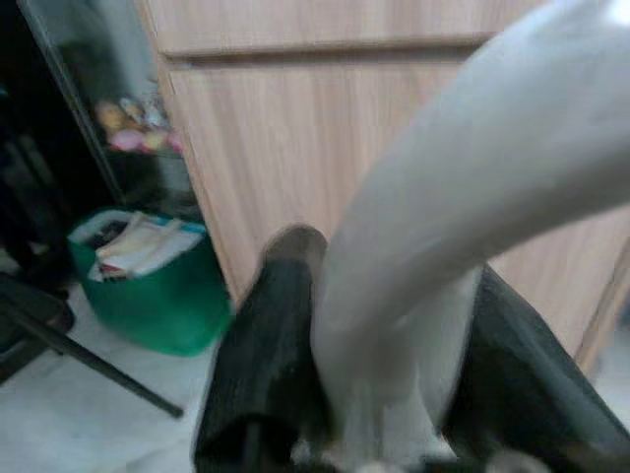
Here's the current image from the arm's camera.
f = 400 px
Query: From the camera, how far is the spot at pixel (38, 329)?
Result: 53.4 centimetres
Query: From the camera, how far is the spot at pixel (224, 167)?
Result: 55.6 centimetres
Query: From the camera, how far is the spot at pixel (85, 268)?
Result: 92.7 centimetres
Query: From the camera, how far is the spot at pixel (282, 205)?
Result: 55.9 centimetres
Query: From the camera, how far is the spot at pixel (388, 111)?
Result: 41.8 centimetres
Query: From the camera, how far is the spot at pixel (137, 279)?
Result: 81.9 centimetres
